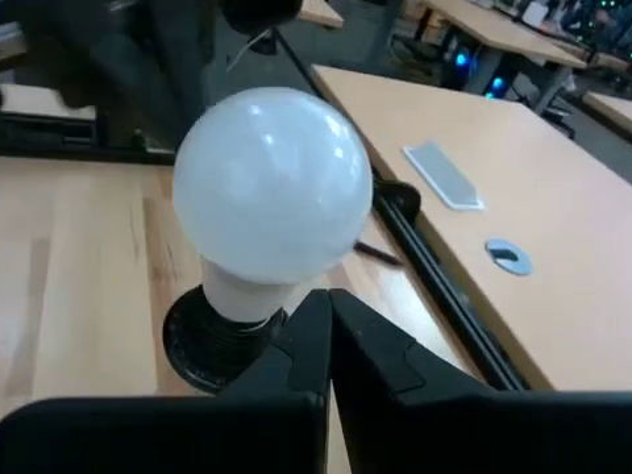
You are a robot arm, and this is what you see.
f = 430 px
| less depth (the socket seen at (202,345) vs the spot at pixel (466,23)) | the socket seen at (202,345) |
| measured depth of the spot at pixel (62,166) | 50.0 centimetres |
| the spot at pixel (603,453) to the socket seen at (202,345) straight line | 14.1 centimetres |
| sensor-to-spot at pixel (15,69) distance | 16.5 centimetres |
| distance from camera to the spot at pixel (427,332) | 48.9 centimetres |
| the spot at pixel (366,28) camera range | 386.6 centimetres |
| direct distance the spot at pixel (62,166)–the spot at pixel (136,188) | 9.1 centimetres |
